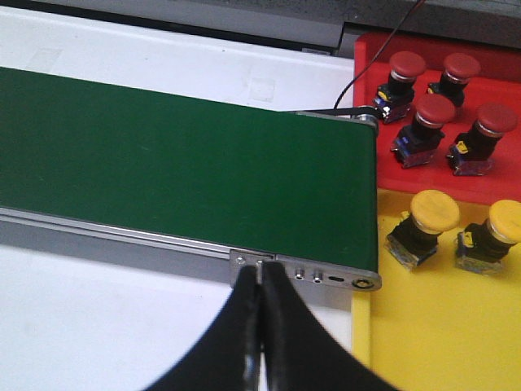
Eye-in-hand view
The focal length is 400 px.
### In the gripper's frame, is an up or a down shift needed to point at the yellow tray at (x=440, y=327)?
For pointing at the yellow tray at (x=440, y=327), the required vertical shift in the gripper's own frame is down.

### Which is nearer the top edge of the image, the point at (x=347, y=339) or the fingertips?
The fingertips are closer to the top edge than the point at (x=347, y=339).

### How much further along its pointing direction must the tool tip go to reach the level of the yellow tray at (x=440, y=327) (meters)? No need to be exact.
0.17 m more.

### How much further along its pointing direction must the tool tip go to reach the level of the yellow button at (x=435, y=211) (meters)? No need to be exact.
0.19 m more.

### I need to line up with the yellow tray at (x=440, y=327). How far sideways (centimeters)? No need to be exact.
Approximately 15 cm to the right.

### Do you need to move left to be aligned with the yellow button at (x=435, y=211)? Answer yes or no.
no

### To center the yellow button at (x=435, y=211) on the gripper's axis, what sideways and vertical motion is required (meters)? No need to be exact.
Move the gripper 0.14 m to the right and 0.06 m down.

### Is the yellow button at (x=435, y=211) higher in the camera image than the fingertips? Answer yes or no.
Yes.

